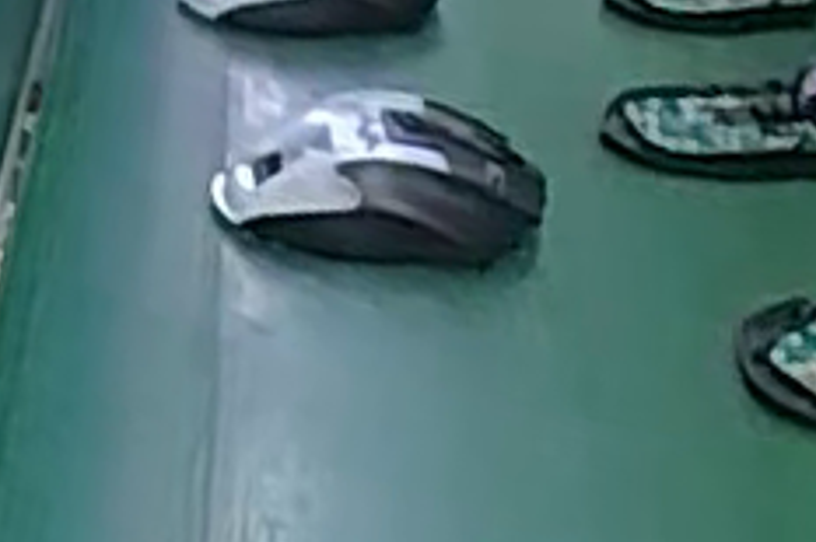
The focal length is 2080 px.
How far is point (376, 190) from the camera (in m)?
0.73
